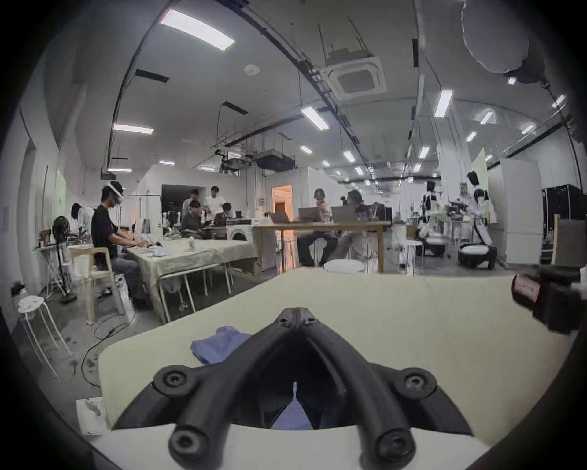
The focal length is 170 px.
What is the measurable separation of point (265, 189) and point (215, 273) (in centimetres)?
638.0

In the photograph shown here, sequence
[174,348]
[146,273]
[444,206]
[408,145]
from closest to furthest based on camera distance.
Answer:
[174,348], [146,273], [444,206], [408,145]

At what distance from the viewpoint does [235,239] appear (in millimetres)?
2618

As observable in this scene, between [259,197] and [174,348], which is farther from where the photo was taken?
[259,197]

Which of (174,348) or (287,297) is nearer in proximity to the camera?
(174,348)

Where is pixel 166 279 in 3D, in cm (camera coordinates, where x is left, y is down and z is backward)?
(94.4, 32.3, -104.0)

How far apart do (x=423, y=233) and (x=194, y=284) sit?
3999mm

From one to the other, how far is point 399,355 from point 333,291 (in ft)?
1.476

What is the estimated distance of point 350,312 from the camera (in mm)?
544

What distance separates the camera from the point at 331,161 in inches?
336.08

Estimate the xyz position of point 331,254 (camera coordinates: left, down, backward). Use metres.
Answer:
(-0.561, 0.282, -2.557)

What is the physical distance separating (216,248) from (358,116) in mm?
7240

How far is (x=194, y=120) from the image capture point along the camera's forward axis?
5.224 metres

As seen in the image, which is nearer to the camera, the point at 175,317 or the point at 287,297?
the point at 287,297

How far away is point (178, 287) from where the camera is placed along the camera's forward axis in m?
1.170

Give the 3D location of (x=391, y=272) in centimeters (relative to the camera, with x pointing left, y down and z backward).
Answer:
(-142.4, 53.3, -225.0)

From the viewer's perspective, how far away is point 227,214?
3532 mm

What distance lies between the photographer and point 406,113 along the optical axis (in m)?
4.669

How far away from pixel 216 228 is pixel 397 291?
9.385ft

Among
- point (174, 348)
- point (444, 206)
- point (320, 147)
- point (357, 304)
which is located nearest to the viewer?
point (174, 348)

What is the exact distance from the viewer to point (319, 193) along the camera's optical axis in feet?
9.029

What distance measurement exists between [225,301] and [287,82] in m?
5.758

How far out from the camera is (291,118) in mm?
4107
